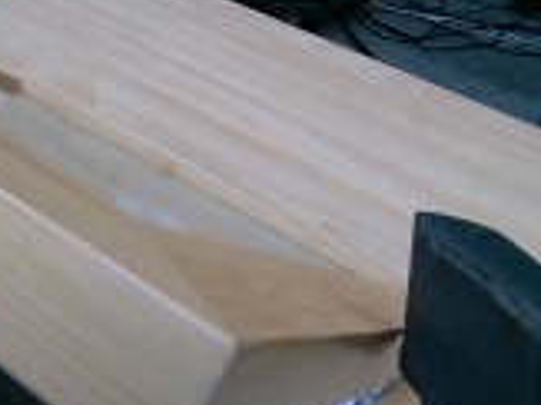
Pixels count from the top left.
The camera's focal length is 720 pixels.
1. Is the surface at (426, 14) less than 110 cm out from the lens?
Nope.
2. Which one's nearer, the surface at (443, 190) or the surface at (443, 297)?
surface at (443, 297)
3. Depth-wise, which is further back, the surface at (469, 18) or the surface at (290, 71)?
surface at (469, 18)
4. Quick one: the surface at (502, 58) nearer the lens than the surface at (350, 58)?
Nope.
